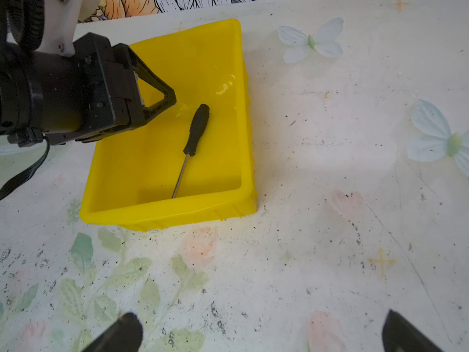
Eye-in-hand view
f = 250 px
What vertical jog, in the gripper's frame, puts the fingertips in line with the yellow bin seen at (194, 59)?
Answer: Up by 7.5 centimeters
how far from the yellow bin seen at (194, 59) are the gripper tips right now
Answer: 35.8 centimeters
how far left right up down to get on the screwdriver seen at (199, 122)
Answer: Left by 8.1 centimeters, up by 0.4 centimeters
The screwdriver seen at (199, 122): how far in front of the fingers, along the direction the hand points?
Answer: 27.7 centimeters
